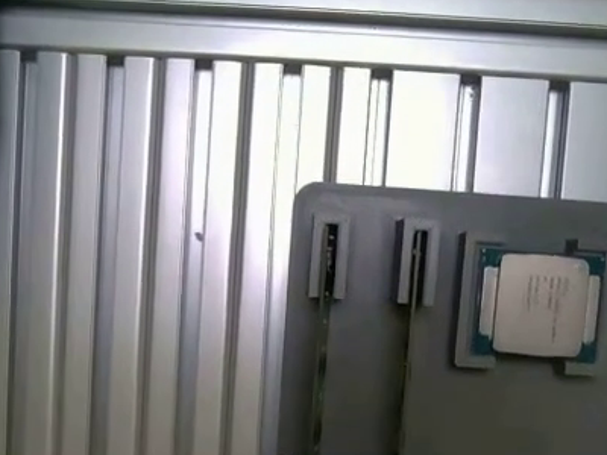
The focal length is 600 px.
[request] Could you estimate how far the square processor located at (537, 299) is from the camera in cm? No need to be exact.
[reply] 25 cm
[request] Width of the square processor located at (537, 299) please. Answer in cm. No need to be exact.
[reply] 5 cm
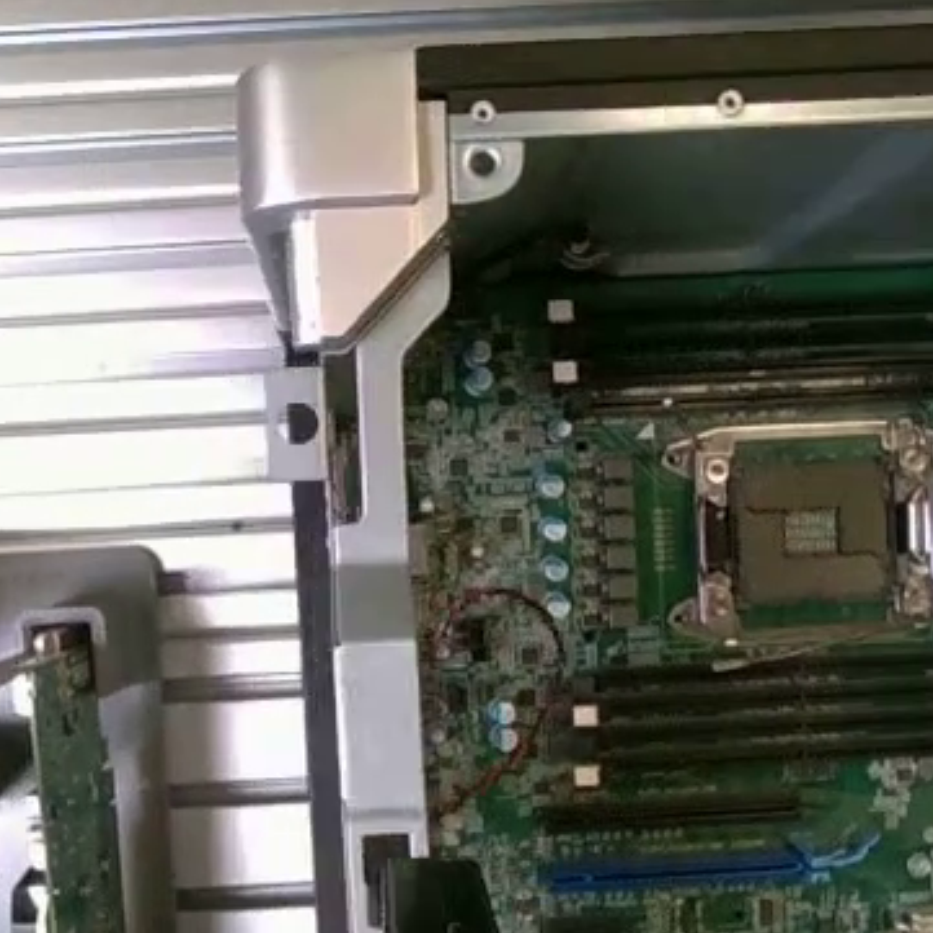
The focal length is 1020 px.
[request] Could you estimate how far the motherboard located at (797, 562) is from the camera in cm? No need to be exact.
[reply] 36 cm
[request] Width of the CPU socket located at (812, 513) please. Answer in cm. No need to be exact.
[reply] 8 cm
